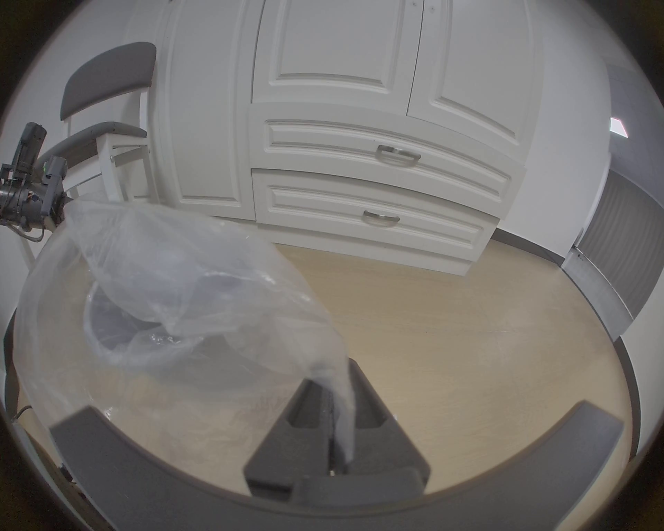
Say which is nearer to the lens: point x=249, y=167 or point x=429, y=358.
point x=429, y=358

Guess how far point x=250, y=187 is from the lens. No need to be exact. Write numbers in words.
fifty centimetres

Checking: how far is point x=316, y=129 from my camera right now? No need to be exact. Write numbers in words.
thirty-seven centimetres

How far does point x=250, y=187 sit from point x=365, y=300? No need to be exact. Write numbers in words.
forty-eight centimetres

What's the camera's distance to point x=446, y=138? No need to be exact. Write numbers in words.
thirty-four centimetres

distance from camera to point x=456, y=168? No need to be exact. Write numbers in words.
thirty-seven centimetres

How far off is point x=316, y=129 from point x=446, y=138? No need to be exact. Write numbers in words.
thirty-two centimetres

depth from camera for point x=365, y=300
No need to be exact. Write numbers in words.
forty-seven centimetres

